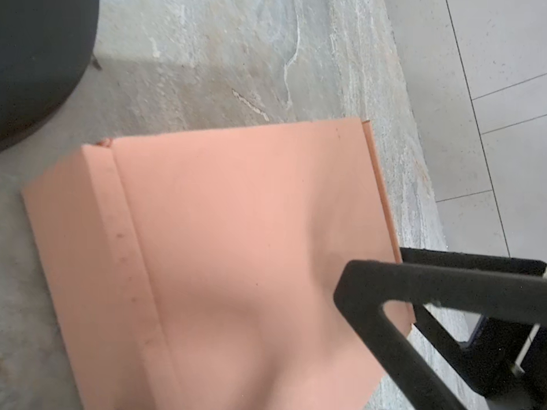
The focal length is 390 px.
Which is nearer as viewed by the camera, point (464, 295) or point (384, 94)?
point (464, 295)

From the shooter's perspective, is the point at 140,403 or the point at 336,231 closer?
the point at 140,403

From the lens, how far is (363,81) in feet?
1.079

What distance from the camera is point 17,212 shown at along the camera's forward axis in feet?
0.335

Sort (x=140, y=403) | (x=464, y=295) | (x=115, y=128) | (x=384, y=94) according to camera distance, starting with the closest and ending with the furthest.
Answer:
(x=140, y=403) → (x=464, y=295) → (x=115, y=128) → (x=384, y=94)

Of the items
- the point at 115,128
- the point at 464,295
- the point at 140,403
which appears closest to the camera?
the point at 140,403

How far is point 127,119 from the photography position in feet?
0.449

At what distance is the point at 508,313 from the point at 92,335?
10.4 centimetres

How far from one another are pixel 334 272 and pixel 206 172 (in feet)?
0.219

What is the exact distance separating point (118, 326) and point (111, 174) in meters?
0.031

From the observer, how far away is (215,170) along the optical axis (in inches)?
4.14

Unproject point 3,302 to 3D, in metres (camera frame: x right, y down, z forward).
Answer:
(-0.070, 0.024, 0.096)

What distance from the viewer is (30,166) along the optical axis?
10.7 centimetres

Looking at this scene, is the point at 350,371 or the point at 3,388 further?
the point at 350,371

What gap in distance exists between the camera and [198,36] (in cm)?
17.5

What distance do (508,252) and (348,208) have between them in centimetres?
38.8

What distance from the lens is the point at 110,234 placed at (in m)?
0.079

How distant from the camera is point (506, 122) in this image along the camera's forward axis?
44.2cm

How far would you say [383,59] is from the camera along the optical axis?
37.9cm

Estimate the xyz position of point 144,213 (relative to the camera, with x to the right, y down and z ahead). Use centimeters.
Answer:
(-2.9, 0.2, 8.5)

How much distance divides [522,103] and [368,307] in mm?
408

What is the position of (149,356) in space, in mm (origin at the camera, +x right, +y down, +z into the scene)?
(-27, 30, 81)

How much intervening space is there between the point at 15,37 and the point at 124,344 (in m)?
0.078
